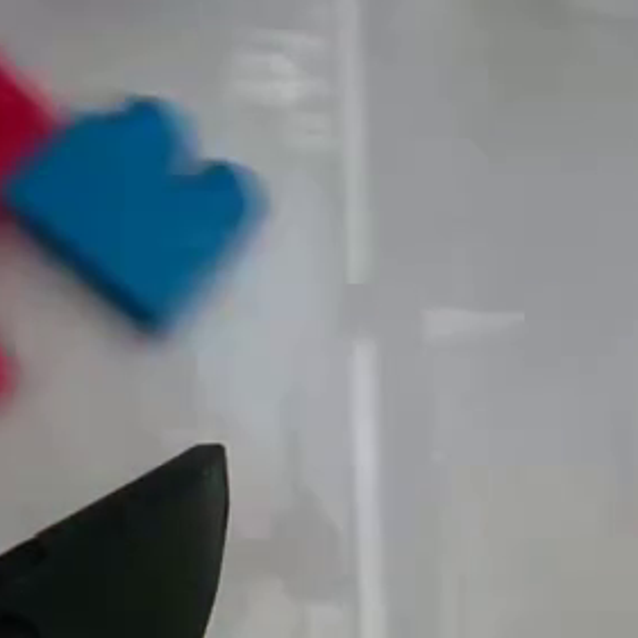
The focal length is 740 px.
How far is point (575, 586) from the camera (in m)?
0.276
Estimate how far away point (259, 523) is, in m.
0.252
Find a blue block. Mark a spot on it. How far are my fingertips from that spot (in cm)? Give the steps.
Where the fingertips would meet: pixel (449, 494), depth ≈ 10.9 cm
Blue block: pixel (132, 207), depth ≈ 22.7 cm
Forward = object depth - fingertip depth = 22.7 - 10.9 = 11.8 cm
Right of the fingertips ≈ -8.6 cm
Down from the fingertips ≈ -6.8 cm
Straight-line distance = sqrt(forward^2 + right^2 + down^2) = sqrt(11.8^2 + (-8.6)^2 + (-6.8)^2) = 16.1 cm
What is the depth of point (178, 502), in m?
0.086
